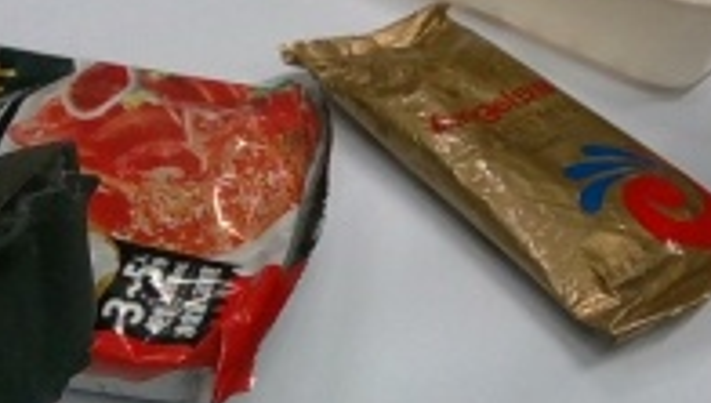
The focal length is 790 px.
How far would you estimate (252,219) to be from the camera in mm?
227

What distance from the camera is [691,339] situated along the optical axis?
25.2cm

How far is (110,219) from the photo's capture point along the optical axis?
221mm

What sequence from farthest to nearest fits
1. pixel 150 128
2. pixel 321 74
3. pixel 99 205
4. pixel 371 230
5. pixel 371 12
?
pixel 371 12
pixel 321 74
pixel 371 230
pixel 150 128
pixel 99 205

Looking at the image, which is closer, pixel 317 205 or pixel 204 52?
pixel 317 205

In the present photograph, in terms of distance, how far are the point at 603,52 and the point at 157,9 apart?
8.97 inches

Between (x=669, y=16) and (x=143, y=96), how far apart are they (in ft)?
0.784

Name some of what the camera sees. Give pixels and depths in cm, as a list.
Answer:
- black-and-red packet [157,165]: 24.0 cm
- gold packet [535,165]: 28.0 cm

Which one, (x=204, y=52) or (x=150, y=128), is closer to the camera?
(x=150, y=128)

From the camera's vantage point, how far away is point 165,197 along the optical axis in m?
0.231

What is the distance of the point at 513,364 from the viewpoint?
23.6 centimetres

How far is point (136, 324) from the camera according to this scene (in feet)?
0.623

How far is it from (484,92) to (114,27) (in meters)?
0.185

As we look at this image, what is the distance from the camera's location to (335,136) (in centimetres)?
32.6

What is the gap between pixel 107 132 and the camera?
25.1cm

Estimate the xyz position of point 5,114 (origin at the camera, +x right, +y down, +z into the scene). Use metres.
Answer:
(-0.113, -0.029, 0.260)

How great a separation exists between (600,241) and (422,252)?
0.196ft

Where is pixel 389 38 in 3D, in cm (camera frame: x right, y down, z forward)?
(1.6, -7.4, 35.4)
